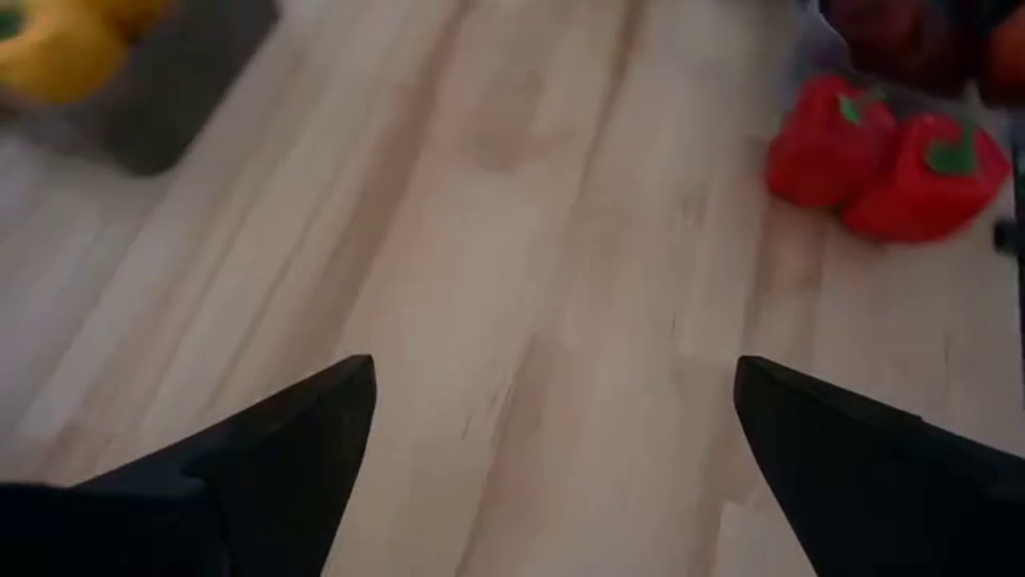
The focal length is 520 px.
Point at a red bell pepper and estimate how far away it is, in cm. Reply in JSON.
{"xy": [827, 151], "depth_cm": 32.7}
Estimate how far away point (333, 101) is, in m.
0.369
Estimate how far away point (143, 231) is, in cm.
32.3
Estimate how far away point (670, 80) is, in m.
0.406
